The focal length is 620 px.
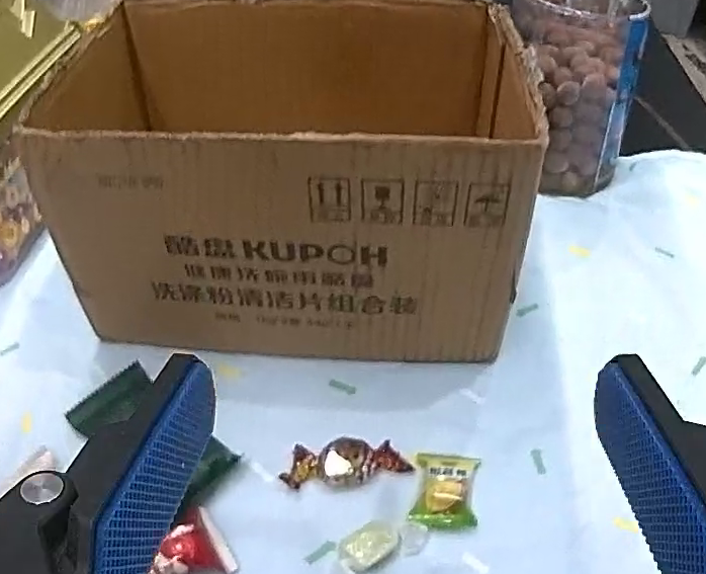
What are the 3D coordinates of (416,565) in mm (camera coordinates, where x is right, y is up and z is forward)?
(26, -129, 267)

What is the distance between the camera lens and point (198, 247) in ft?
0.927

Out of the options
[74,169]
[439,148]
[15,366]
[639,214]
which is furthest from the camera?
[639,214]

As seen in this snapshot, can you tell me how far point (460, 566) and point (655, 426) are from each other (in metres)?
0.200

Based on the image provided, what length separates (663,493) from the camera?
0.288 feet

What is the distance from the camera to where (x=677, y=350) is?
0.337 metres

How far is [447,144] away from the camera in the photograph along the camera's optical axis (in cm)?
22.9

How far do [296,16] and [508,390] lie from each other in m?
0.245

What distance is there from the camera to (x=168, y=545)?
0.256 meters

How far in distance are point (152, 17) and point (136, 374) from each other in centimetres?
21.2

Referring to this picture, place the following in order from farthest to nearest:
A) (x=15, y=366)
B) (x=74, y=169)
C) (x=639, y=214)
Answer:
(x=639, y=214) > (x=15, y=366) > (x=74, y=169)

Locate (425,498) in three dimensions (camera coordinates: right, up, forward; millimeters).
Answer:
(32, -99, 279)

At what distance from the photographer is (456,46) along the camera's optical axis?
0.346 metres

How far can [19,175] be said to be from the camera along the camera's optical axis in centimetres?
38.6

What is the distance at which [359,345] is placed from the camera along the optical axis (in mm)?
333

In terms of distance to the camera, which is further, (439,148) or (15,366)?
(15,366)

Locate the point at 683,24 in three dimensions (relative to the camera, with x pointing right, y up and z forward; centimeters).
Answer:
(93.6, 72.0, 147.4)

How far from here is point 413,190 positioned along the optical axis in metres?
0.247

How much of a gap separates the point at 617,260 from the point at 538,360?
104 mm

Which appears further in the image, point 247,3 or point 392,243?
point 247,3

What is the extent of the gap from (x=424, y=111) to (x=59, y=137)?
8.98 inches

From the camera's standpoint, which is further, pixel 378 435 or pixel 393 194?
pixel 378 435

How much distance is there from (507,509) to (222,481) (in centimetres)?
13.8
